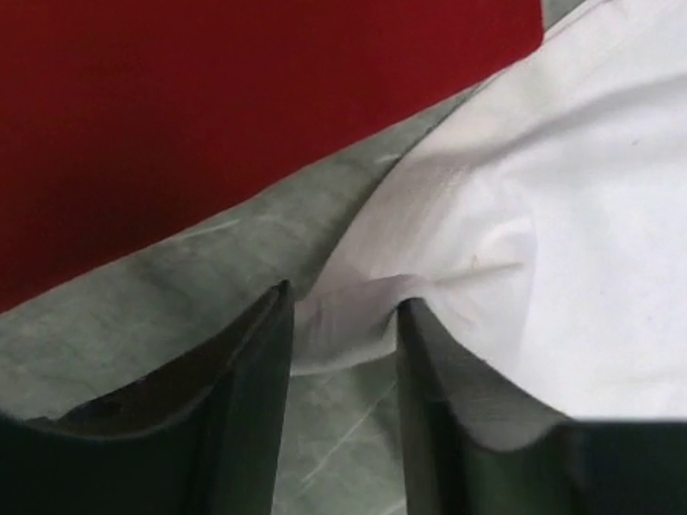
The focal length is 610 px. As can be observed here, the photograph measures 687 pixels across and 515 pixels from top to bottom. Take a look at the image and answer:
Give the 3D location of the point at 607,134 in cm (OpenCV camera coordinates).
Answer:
(10.4, -4.9, 23.2)

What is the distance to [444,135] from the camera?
20.2cm

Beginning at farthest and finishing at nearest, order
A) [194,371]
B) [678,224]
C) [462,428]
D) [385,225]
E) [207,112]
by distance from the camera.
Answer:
[678,224] → [385,225] → [207,112] → [194,371] → [462,428]

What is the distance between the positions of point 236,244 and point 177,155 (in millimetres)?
64

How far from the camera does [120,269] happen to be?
0.171 metres

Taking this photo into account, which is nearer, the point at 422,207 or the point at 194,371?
the point at 194,371

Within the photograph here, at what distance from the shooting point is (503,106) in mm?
209

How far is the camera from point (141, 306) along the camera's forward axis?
176mm

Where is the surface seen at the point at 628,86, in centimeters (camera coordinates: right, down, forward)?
(11.3, -6.8, 23.3)

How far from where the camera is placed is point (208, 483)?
0.271 ft

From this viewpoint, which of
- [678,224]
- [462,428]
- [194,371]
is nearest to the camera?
[462,428]

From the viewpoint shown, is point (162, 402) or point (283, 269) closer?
point (162, 402)

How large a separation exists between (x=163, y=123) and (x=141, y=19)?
2.0 cm

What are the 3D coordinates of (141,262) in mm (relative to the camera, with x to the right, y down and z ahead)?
(-57, 1, 173)

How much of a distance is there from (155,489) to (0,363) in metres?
0.124

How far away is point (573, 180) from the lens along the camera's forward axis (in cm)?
23.0

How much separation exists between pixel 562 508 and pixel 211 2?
0.358 ft

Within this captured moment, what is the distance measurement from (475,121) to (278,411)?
0.121 m

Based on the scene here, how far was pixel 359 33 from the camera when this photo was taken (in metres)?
0.130

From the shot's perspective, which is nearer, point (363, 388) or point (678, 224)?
point (363, 388)

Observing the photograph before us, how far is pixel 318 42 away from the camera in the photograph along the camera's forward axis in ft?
0.415

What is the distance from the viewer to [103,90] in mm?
113

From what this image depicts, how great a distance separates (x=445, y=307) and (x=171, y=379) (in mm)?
128
